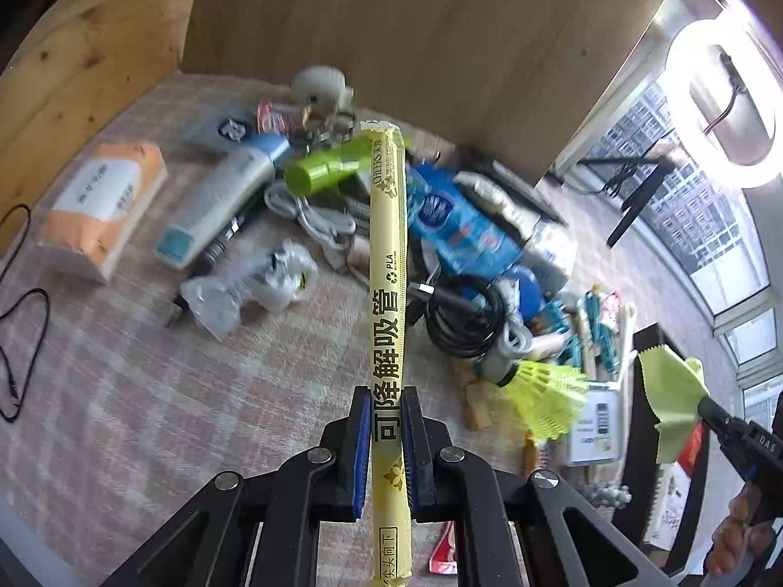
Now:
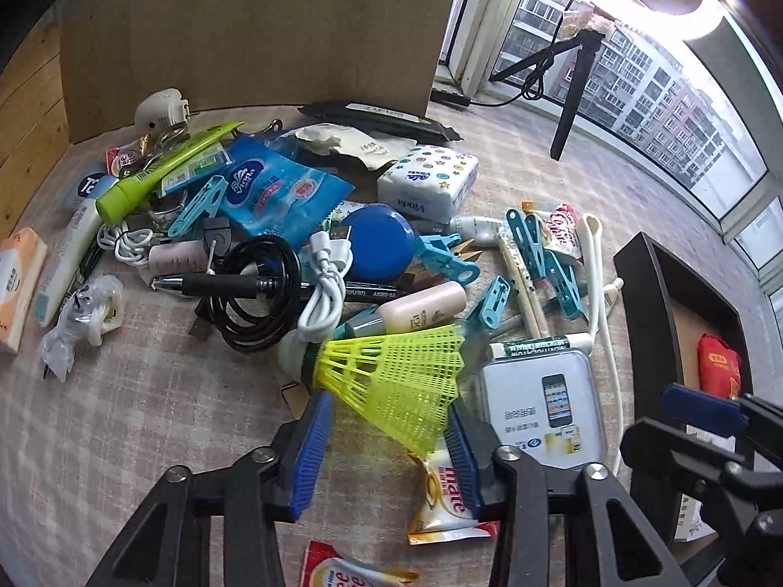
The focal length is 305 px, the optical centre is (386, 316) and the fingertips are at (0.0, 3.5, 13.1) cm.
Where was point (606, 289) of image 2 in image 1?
[629, 357]
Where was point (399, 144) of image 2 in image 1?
[529, 214]
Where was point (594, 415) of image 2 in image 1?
[618, 432]
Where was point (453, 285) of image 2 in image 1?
[557, 336]
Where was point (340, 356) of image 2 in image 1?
[527, 371]
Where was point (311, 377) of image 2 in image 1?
[507, 382]
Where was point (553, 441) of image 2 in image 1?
[598, 441]
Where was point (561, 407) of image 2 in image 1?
[604, 422]
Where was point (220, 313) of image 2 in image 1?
[434, 319]
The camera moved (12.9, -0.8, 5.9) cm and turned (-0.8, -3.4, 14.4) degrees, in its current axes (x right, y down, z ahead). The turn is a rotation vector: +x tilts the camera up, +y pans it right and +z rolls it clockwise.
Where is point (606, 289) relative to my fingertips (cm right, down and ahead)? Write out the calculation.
Same point in image 1: (629, 357)
Lens distortion: too large to triangulate
Depth by eye ≈ 20.7 cm
Right of the camera ≈ 18.5 cm
Down from the camera ≈ -2.2 cm
Offset = (right, down, depth) - fingertips = (18.5, -2.2, 20.7) - (0.0, 3.5, 13.1) = (18.5, -5.7, 7.6) cm
Would the fingertips close on that exact spot? no
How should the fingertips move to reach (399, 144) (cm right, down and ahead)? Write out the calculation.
Same point in image 1: (529, 214)
Lens distortion: too large to triangulate
Depth by eye ≈ 22.3 cm
Right of the camera ≈ 1.0 cm
Down from the camera ≈ -14.2 cm
Offset = (right, down, depth) - fingertips = (1.0, -14.2, 22.3) - (0.0, 3.5, 13.1) = (1.0, -17.7, 9.2) cm
Would the fingertips close on that exact spot? no
